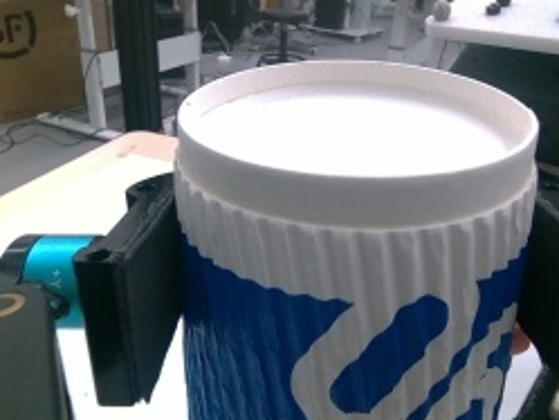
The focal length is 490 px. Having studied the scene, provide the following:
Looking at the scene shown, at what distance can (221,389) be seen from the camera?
0.273 ft

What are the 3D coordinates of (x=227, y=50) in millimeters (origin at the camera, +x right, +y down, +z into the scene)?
(-388, -1213, 3680)

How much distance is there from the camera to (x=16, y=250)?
0.085m

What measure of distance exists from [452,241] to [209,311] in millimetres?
40

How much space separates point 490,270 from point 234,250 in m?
0.038

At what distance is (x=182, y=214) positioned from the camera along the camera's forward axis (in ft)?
0.270

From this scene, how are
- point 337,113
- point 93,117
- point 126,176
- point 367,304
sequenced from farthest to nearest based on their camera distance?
point 93,117, point 126,176, point 337,113, point 367,304

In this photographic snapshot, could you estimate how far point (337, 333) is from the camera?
7.0cm

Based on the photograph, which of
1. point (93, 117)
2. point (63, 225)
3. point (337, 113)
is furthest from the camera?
point (93, 117)

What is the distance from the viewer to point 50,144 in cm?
214.0

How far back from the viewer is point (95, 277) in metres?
0.073

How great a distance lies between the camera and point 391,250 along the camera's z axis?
0.065m

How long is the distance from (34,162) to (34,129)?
39.2 centimetres

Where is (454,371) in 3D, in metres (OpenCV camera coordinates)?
(0.027, 0.025, 0.075)

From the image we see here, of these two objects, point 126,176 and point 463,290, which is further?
point 126,176

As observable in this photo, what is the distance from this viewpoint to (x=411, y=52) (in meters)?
2.826

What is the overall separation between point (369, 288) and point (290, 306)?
12 mm

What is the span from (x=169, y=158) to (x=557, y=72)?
1.719 ft

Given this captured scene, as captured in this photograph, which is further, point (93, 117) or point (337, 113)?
point (93, 117)

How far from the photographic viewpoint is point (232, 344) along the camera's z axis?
0.256 feet

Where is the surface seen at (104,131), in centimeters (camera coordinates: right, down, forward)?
(-76.6, -34.6, 215.2)
